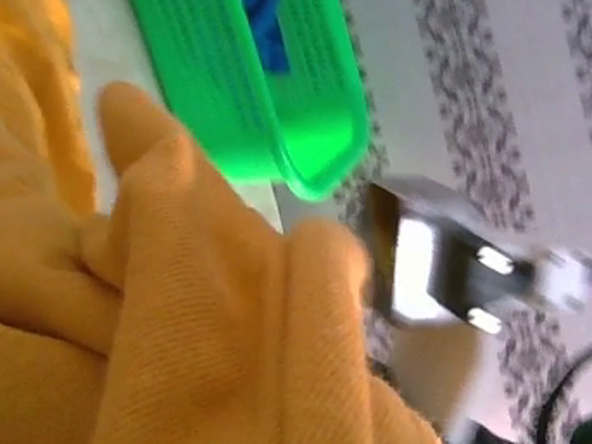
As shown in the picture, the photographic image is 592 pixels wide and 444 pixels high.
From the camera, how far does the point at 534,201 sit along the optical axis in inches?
26.40

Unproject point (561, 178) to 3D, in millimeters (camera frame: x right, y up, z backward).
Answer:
(260, 42, -658)

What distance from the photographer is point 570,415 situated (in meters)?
0.672

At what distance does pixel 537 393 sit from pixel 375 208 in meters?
0.566

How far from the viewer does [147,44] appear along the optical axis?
0.528 metres

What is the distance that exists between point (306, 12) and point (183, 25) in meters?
0.224

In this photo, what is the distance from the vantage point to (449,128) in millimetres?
692

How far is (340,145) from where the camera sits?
26.25 inches

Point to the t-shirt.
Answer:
(233, 389)

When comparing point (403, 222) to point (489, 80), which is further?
point (489, 80)

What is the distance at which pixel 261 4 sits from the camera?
63.2 centimetres

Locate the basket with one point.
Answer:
(285, 94)

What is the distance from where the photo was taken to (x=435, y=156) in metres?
0.701

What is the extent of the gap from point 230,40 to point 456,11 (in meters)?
0.296

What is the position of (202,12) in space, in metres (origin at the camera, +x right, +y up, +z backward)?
(-0.066, 0.148, -0.481)

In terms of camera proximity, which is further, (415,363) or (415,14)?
(415,14)

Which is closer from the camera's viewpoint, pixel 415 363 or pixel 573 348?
pixel 415 363

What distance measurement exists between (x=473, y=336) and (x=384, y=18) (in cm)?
55.9

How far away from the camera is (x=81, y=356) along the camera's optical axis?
190 millimetres
